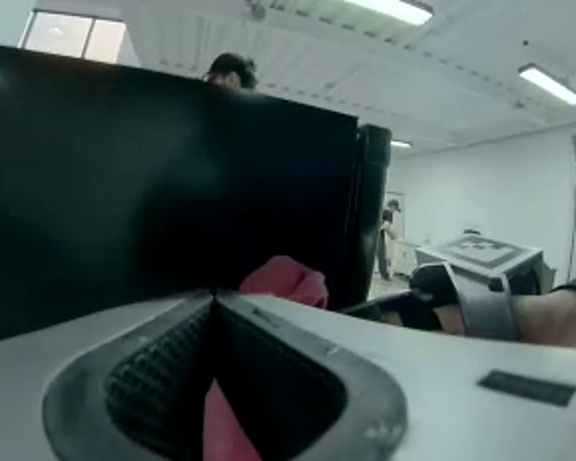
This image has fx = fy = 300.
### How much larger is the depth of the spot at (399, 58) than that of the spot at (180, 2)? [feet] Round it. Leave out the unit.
3

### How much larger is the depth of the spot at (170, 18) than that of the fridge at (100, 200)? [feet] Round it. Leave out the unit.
8

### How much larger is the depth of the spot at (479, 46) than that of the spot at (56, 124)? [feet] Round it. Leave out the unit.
8

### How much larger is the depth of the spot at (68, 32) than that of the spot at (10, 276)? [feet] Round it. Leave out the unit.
14

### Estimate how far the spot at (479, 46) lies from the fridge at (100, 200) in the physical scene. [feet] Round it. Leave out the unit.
12

